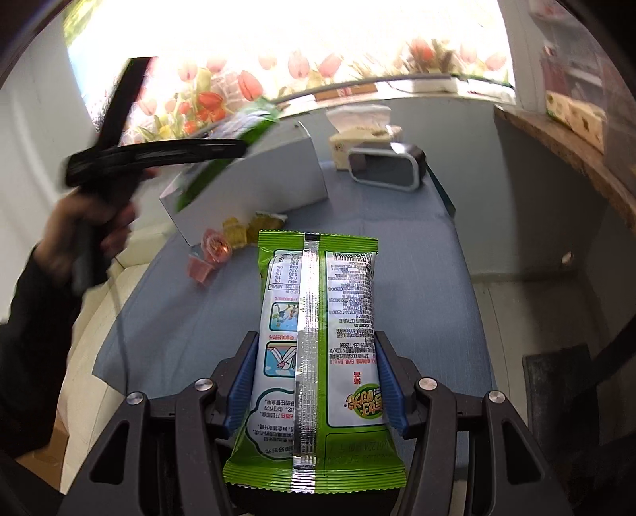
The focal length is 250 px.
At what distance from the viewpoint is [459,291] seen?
0.224 m

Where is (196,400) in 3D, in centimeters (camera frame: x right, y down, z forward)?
(-3.8, 4.1, 6.5)

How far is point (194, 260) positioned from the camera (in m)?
0.334

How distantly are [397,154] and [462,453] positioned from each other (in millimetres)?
391

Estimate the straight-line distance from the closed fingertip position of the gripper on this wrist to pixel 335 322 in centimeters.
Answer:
2.3

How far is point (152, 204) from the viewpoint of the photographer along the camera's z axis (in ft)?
2.926

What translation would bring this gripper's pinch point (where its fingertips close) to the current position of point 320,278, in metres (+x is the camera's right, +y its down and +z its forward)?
(0.003, -0.035, 0.002)

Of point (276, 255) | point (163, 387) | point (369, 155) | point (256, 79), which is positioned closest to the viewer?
point (276, 255)

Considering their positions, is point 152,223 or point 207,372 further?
point 152,223

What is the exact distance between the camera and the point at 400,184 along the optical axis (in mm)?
374

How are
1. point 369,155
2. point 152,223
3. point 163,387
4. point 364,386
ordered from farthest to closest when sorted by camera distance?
point 152,223 → point 369,155 → point 163,387 → point 364,386

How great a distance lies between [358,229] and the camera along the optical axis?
13.22 inches

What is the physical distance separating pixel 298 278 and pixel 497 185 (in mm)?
779

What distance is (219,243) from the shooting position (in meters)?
0.364

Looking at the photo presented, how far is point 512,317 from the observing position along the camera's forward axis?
71.9 cm

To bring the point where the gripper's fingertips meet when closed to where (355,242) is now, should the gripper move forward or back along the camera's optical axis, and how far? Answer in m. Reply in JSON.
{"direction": "forward", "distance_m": 0.024}

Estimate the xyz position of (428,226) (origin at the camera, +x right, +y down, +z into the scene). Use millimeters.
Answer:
(156, -65, 302)

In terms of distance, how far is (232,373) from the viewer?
83 millimetres

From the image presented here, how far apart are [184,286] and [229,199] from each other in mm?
166

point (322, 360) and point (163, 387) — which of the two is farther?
point (163, 387)

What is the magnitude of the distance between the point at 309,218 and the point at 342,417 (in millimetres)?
342

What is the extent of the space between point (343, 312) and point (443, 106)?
2.158ft

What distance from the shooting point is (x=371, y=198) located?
385 millimetres

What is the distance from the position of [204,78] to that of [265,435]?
0.792 meters

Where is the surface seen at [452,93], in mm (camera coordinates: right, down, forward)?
(382, -499, 453)

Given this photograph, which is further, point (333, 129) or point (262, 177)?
point (333, 129)

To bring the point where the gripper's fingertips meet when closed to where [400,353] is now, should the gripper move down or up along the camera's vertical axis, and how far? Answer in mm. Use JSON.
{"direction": "down", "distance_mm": 34}
